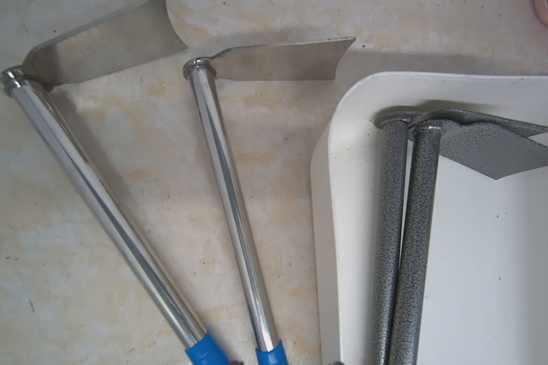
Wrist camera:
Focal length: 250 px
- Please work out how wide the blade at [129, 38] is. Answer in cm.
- about 4 cm
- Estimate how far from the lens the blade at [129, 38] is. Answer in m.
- about 0.20 m
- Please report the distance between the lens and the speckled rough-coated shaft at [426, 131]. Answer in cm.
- about 22 cm
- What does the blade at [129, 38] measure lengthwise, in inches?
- about 4 in
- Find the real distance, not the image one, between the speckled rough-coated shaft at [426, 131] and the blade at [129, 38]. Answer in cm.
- about 26 cm
